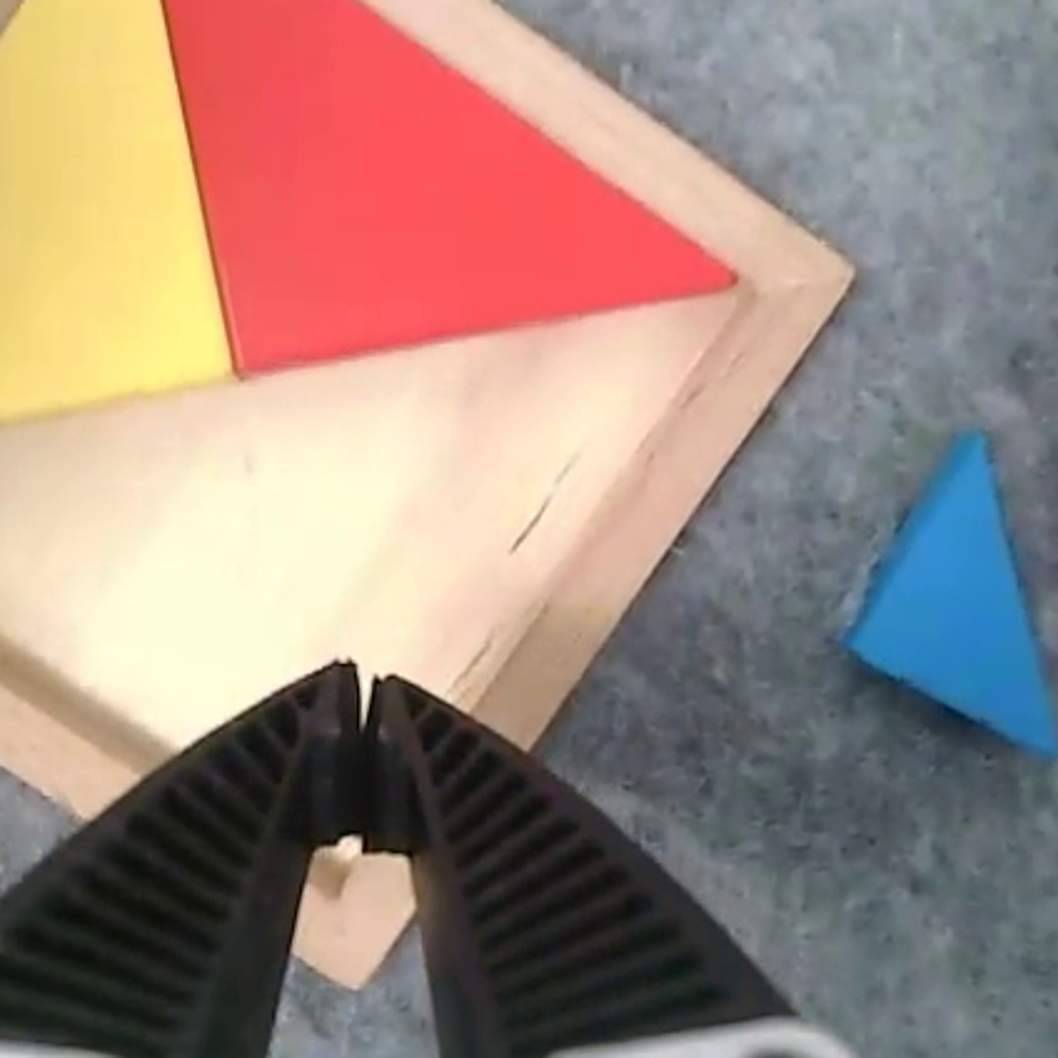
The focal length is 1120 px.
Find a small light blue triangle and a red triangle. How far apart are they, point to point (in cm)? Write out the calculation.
Small light blue triangle: at (959, 585), depth ≈ 15.6 cm
Red triangle: at (375, 175), depth ≈ 15.0 cm
Difference in the image plane ≈ 9.7 cm
Depth difference = 15.6 - 15.0 = 0.6 cm
Straight-line distance = sqrt(difference in the image plane^2 + depth difference^2) = sqrt(9.7^2 + 0.6^2) = 9.7 cm
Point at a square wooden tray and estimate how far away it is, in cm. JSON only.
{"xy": [672, 460], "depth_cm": 15.3}
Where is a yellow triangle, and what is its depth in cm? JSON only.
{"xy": [26, 253], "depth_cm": 14.8}
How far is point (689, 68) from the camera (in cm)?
15.9
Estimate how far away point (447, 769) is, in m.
0.112
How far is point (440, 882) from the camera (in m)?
0.097
